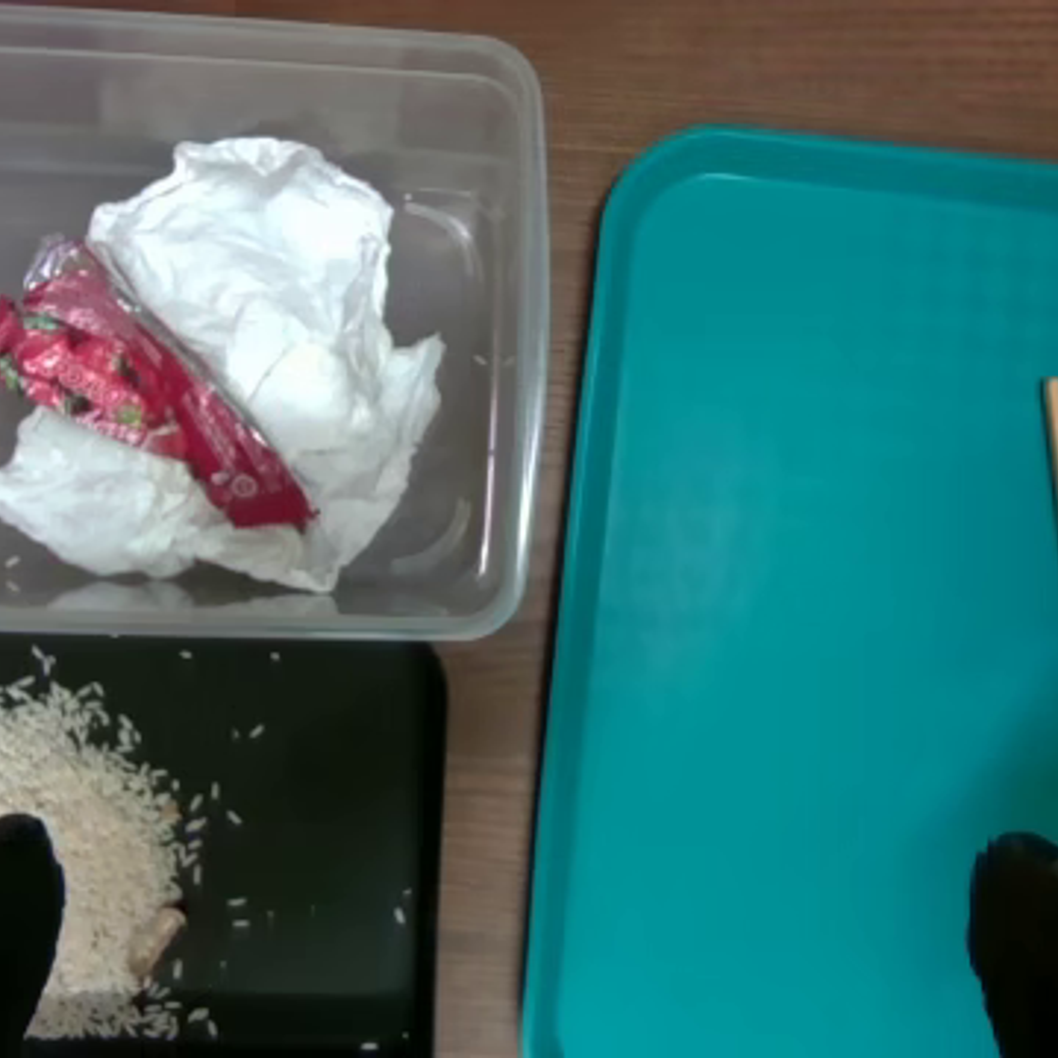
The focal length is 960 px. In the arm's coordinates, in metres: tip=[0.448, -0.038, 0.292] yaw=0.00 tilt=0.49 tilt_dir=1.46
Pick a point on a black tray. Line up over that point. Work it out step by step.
Black tray: pixel (312, 983)
Spot straight below the gripper: (474, 637)
Error right in the image ≈ -0.063 m
Error up in the image ≈ -0.139 m
Image right, in the arm's axes = (cos(yaw), sin(yaw)) = (cos(0.00), sin(0.00)) = (1.000, 0.000)
Image up, in the arm's axes = (-sin(yaw), cos(yaw)) = (0.000, 1.000)
Move = error right × image right + error up × image up = -0.063 × (1.000, 0.000) + (-0.139) × (0.000, 1.000) = (-0.063, -0.139) m
Target = tip + move = (0.448, -0.038) + (-0.063, -0.139) = (0.385, -0.177) m
Distance to move = √((-0.063)² + (-0.139)²) = 0.153 m
Lined up to begin with (within 0.02 m)? 0.153 ≥ 0.02, so no
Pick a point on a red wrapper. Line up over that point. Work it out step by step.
Red wrapper: pixel (69, 348)
Spot straight below the gripper: (474, 637)
Error right in the image ≈ -0.149 m
Error up in the image ≈ 0.107 m
Image right, in the arm's axes = (cos(yaw), sin(yaw)) = (cos(0.00), sin(0.00)) = (1.000, 0.000)
Image up, in the arm's axes = (-sin(yaw), cos(yaw)) = (0.000, 1.000)
Move = error right × image right + error up × image up = -0.149 × (1.000, 0.000) + 0.107 × (0.000, 1.000) = (-0.149, 0.107) m
Target = tip + move = (0.448, -0.038) + (-0.149, 0.107) = (0.299, 0.069) m
Distance to move = √((-0.149)² + 0.107²) = 0.183 m
Lined up to begin with (within 0.02 m)? 0.183 ≥ 0.02, so no
